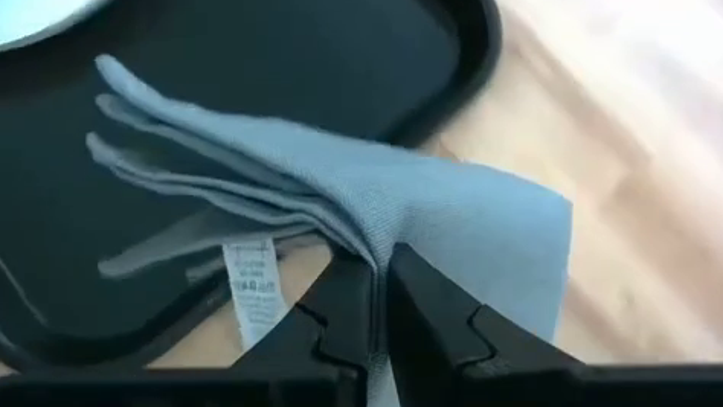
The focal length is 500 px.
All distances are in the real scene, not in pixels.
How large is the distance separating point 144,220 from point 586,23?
337mm

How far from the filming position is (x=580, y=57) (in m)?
0.362

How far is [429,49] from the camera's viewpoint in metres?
0.335

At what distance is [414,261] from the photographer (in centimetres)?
9.4

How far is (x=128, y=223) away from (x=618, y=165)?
0.323 metres

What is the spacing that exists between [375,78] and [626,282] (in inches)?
8.31

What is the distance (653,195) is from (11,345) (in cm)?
40.9

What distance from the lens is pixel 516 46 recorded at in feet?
1.172

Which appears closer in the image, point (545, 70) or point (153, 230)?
point (153, 230)

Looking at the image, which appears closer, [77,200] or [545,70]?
[77,200]

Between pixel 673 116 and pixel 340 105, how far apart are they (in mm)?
240

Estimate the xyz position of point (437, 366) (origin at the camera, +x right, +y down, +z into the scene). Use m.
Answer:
(0.010, 0.021, 0.066)

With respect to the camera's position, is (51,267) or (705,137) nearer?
(51,267)

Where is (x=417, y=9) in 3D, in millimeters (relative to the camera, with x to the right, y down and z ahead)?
(38, -133, 340)

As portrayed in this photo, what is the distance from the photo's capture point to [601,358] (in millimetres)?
321

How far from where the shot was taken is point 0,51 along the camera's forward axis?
11.42 inches

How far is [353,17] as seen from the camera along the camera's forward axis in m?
0.331

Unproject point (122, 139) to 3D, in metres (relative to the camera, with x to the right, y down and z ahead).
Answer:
(-0.146, -0.039, 0.296)

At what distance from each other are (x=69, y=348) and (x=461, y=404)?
282 mm

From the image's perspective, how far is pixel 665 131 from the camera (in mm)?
359

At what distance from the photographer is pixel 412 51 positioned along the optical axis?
0.332 metres
